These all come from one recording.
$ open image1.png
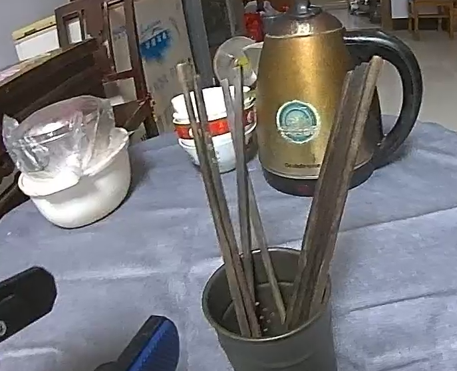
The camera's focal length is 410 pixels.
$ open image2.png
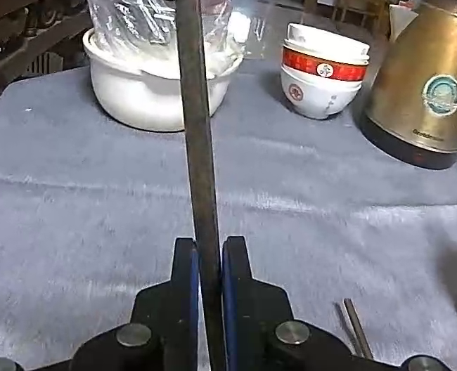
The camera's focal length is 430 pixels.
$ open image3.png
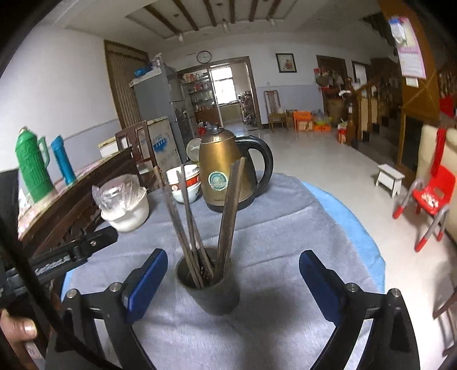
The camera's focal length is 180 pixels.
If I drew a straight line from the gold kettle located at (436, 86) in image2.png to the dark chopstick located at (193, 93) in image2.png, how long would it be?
454 millimeters
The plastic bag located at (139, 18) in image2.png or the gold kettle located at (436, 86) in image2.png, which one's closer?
The plastic bag
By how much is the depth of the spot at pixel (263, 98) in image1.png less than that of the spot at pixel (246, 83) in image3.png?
3299 millimeters
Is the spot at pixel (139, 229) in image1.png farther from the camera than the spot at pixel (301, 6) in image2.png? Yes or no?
No
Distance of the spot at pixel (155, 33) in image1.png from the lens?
2109 millimeters
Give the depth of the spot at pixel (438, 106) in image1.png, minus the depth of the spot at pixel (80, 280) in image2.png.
1841 millimeters
